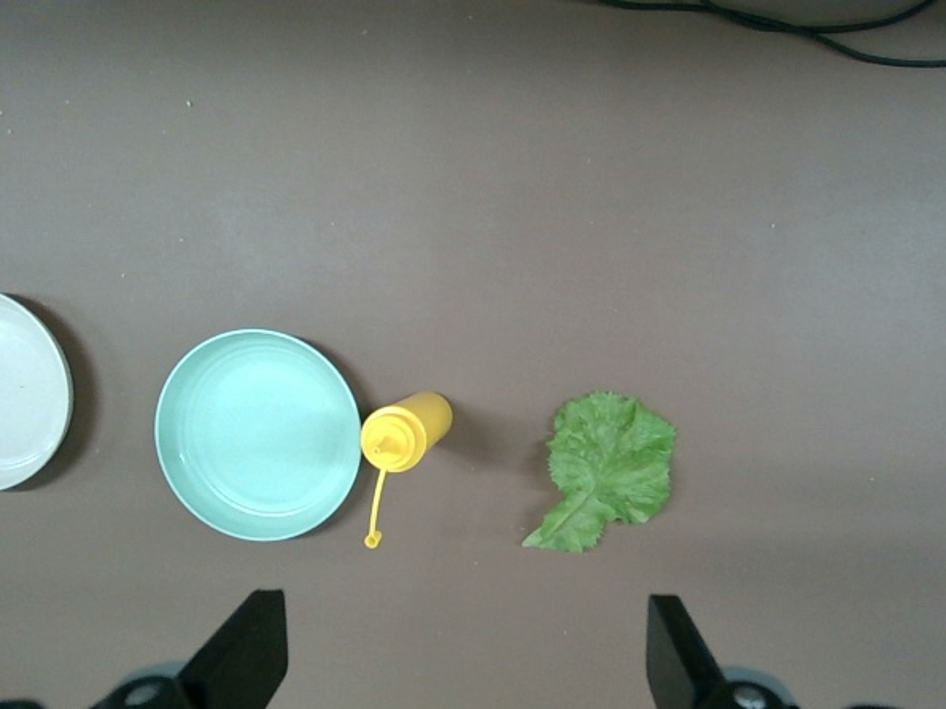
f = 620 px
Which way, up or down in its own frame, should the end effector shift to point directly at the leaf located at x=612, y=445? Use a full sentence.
In the end effector's frame, pointing straight at the leaf located at x=612, y=445 requires the gripper to move down.

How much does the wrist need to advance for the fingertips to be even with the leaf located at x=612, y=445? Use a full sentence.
Moving straight along its axis, the tool tip reaches the level of the leaf located at x=612, y=445 after 38.8 cm.

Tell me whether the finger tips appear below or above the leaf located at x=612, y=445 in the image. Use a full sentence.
In the image, the finger tips are below the leaf located at x=612, y=445.

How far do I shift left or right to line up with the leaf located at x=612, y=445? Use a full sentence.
The horizontal offset in the image from the tool tip to the leaf located at x=612, y=445 is 10.5 cm to the right.

